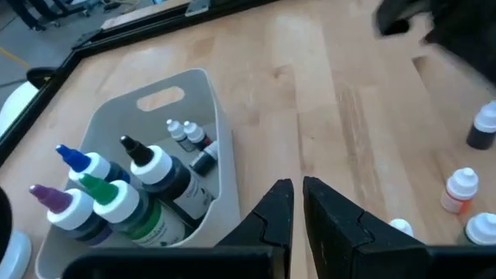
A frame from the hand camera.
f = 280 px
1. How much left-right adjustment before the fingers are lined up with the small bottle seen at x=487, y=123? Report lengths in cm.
16.4 cm to the right
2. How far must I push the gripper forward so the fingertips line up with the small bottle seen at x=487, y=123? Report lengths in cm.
11.5 cm
